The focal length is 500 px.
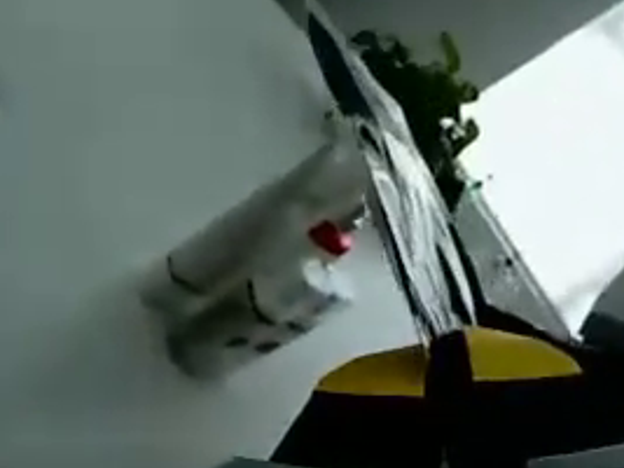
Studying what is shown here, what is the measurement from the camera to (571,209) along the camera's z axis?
7.120 feet

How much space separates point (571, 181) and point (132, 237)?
2.316 metres

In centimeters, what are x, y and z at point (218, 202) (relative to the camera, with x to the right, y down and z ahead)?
(-9.7, -2.9, 50.7)

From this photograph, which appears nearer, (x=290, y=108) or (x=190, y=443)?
(x=190, y=443)

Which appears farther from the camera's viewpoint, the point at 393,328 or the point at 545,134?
the point at 545,134

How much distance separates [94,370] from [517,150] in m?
2.433

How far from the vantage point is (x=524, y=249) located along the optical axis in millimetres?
2264

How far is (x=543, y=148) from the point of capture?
2.274 metres

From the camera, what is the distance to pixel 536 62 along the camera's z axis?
2.333 meters

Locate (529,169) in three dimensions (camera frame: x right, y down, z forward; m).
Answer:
(1.084, -0.299, 2.299)

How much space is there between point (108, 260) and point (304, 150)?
58.8 cm

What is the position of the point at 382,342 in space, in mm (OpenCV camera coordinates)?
(90, 152, 671)

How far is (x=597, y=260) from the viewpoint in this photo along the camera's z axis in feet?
6.813

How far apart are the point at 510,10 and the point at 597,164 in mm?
1036

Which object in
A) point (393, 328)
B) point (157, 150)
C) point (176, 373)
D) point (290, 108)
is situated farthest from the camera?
point (290, 108)

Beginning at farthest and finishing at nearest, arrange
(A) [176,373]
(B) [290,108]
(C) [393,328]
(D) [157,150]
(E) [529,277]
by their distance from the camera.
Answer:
(E) [529,277], (B) [290,108], (C) [393,328], (D) [157,150], (A) [176,373]

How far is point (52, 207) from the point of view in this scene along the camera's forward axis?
29.7 centimetres

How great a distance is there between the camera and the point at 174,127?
0.499 meters

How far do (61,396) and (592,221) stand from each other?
7.819ft

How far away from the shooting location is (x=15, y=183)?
27.4cm

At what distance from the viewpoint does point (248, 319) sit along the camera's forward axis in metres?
0.303

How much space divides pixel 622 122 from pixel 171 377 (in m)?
2.481

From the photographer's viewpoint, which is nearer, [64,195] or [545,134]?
[64,195]
